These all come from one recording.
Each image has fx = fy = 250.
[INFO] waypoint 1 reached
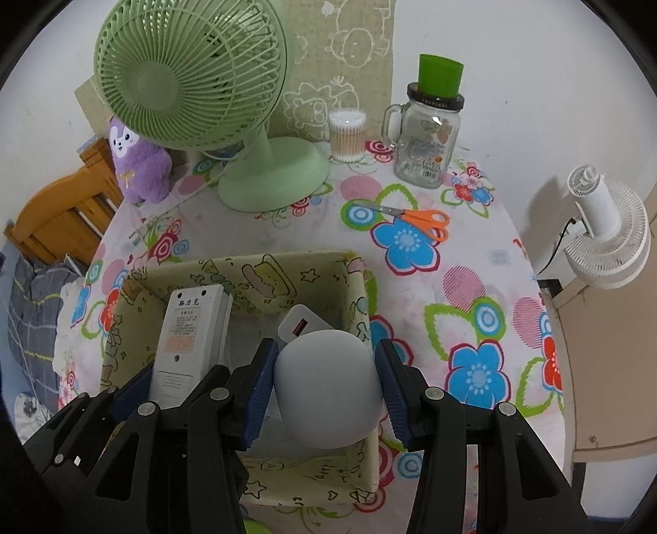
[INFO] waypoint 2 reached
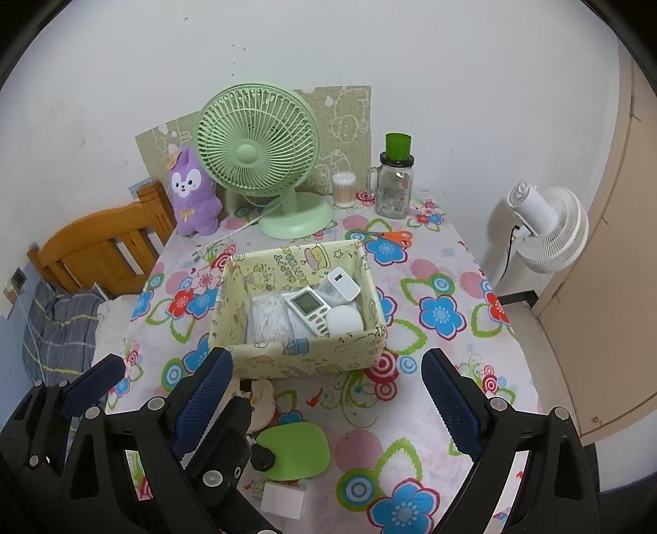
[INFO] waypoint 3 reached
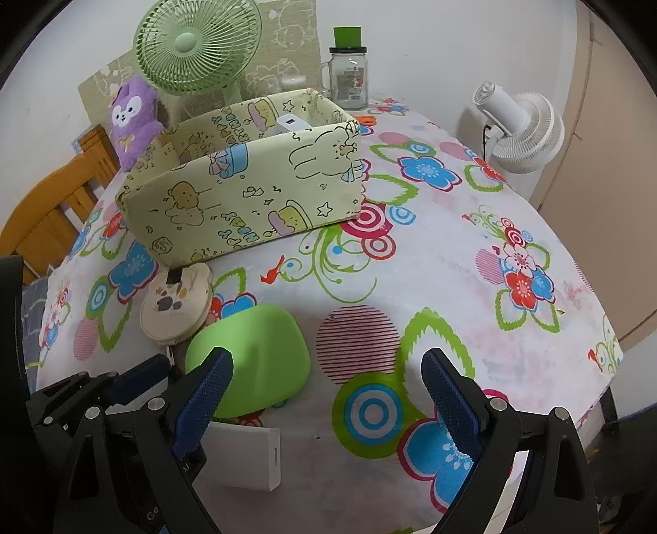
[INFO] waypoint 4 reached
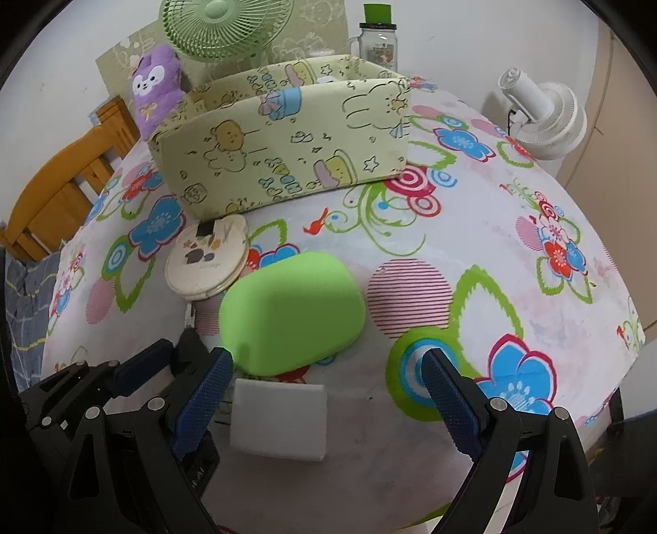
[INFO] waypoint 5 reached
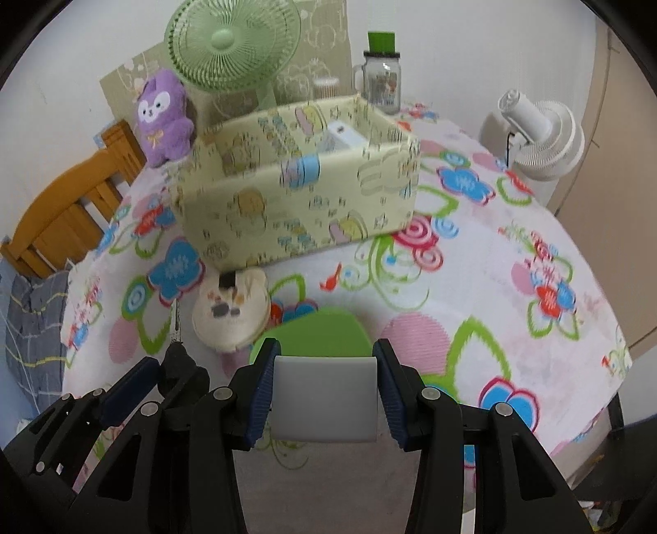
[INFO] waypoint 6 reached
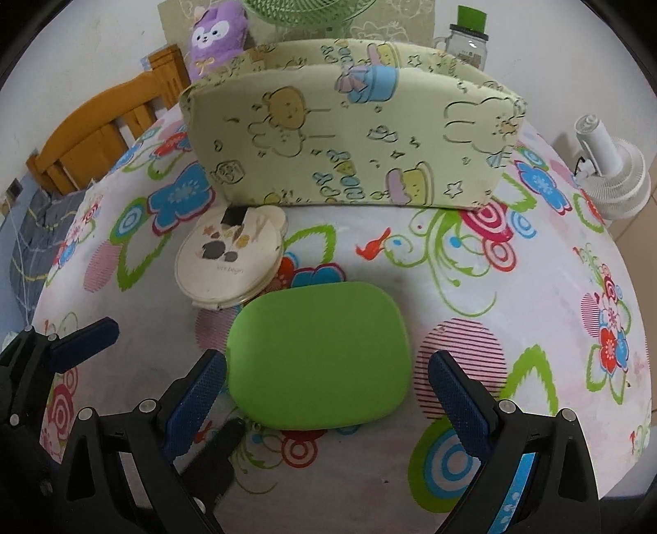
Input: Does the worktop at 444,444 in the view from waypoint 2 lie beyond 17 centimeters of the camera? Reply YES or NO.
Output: YES
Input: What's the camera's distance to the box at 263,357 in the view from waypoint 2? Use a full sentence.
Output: Seen from the camera, the box at 263,357 in the view from waypoint 2 lies at a depth of 25.8 centimeters.
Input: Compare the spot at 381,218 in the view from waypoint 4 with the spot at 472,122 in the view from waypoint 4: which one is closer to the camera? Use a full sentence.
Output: Depth-wise, of the spot at 381,218 in the view from waypoint 4 and the spot at 472,122 in the view from waypoint 4, the nearer is the spot at 381,218 in the view from waypoint 4.
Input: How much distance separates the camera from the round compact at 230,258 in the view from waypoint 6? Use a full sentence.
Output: The picture puts the round compact at 230,258 in the view from waypoint 6 at a depth of 14.3 centimeters.
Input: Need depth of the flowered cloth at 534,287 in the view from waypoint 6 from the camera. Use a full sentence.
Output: The camera's distance to the flowered cloth at 534,287 in the view from waypoint 6 comes out to 13.2 centimeters.
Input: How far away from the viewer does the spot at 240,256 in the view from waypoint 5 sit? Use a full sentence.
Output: The camera depth at the spot at 240,256 in the view from waypoint 5 is 21.2 centimeters.
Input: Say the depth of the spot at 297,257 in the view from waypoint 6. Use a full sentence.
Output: The distance from the camera to the spot at 297,257 in the view from waypoint 6 is 15.2 centimeters.
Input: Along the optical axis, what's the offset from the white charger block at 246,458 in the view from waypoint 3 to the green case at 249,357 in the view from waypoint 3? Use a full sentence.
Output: Measured from the camera, the green case at 249,357 in the view from waypoint 3 sits behind the white charger block at 246,458 in the view from waypoint 3 by 5.1 centimeters.
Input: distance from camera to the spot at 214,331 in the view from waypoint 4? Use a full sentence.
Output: The spot at 214,331 in the view from waypoint 4 is at a depth of 15.7 centimeters.
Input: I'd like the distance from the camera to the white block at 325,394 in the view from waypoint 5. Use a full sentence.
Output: The white block at 325,394 in the view from waypoint 5 has a depth from the camera of 9.6 centimeters.
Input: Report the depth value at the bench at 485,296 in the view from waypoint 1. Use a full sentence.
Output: Relative to the camera, the bench at 485,296 in the view from waypoint 1 sits at a depth of 24.1 centimeters.
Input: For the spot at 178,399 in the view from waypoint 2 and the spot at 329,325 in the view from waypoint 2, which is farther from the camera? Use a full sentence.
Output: Of the spot at 178,399 in the view from waypoint 2 and the spot at 329,325 in the view from waypoint 2, the camera is farther from the spot at 329,325 in the view from waypoint 2.
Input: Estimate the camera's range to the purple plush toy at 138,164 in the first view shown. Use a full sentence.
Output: The purple plush toy at 138,164 in the first view shown appears at a camera distance of 30.0 centimeters.
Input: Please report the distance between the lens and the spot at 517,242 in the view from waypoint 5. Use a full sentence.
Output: The spot at 517,242 in the view from waypoint 5 sits 22.1 centimeters from the camera.
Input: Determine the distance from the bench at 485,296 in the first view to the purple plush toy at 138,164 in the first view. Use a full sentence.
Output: A straight line from the bench at 485,296 in the first view to the purple plush toy at 138,164 in the first view would be 53.5 centimeters long.
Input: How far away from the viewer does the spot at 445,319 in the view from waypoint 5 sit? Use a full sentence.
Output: The range from the camera to the spot at 445,319 in the view from waypoint 5 is 18.7 centimeters.
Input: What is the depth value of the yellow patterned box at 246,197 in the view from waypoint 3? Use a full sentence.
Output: The yellow patterned box at 246,197 in the view from waypoint 3 lies at roughly 17.4 centimeters from the camera.
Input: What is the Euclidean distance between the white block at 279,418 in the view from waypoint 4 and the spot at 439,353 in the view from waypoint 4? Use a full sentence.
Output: The straight-line distance between the white block at 279,418 in the view from waypoint 4 and the spot at 439,353 in the view from waypoint 4 is 8.0 centimeters.
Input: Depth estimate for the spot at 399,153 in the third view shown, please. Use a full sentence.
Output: The distance between the lens and the spot at 399,153 in the third view shown is 30.7 centimeters.
